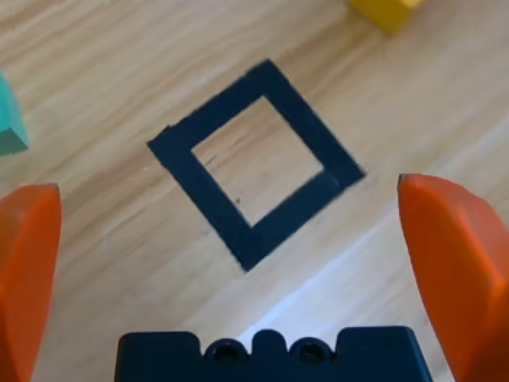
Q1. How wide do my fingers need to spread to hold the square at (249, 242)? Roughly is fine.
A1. 10 cm

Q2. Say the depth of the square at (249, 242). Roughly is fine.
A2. 35 cm

